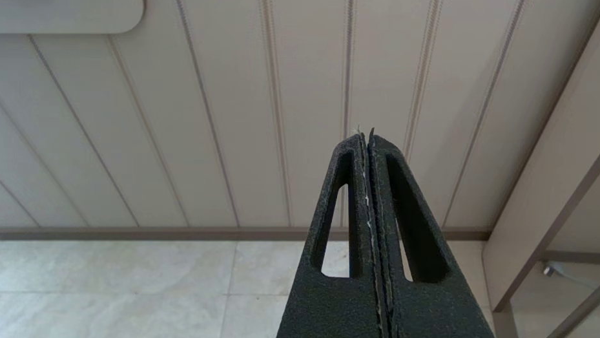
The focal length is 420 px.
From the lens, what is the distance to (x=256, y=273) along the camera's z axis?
949mm

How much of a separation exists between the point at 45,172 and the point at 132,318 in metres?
0.343

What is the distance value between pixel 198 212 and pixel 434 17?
0.636m

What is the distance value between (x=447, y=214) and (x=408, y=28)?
18.79 inches

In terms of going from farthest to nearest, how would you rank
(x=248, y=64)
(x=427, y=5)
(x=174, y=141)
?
1. (x=174, y=141)
2. (x=248, y=64)
3. (x=427, y=5)

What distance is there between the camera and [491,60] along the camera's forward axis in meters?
0.633

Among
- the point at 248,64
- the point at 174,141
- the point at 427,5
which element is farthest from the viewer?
the point at 174,141

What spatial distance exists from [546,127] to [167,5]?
2.102 ft

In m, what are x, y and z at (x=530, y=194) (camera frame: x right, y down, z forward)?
(0.423, 0.046, 0.746)

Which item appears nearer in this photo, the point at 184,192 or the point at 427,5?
the point at 427,5

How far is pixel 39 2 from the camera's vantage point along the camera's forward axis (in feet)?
1.951

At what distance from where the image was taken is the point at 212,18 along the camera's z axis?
61.4cm

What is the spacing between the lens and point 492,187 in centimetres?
84.8

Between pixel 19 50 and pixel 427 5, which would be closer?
pixel 427 5

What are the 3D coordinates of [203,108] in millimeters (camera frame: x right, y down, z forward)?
(-165, -105, 738)

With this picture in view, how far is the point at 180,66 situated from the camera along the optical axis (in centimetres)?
67.7

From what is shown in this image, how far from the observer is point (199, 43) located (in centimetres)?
64.6

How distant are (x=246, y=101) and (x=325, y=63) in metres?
0.154

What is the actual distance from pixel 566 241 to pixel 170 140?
84.7cm

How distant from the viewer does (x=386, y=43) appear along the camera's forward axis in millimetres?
625

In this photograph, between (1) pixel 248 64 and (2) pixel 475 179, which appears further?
(2) pixel 475 179

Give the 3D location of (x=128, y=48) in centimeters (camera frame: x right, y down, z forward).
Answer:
(-26.0, -18.5, 65.9)

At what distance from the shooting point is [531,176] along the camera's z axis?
748 millimetres
